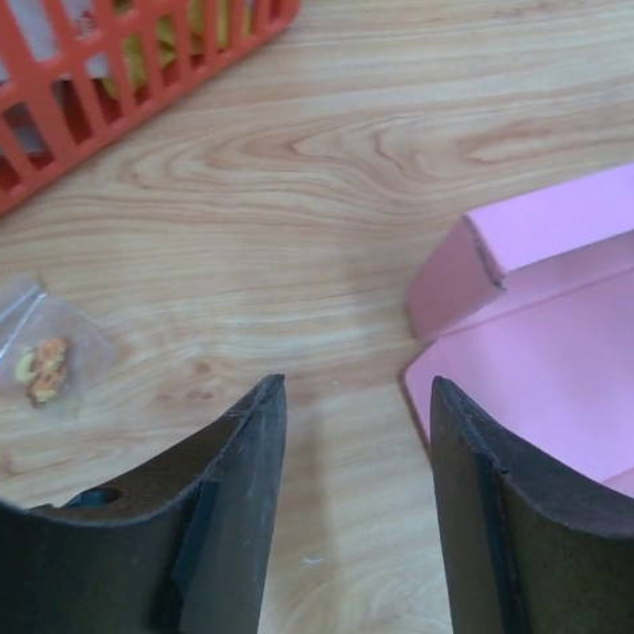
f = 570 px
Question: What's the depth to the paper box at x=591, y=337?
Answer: 0.254 m.

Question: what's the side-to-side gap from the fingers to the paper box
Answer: 0.103 m right.

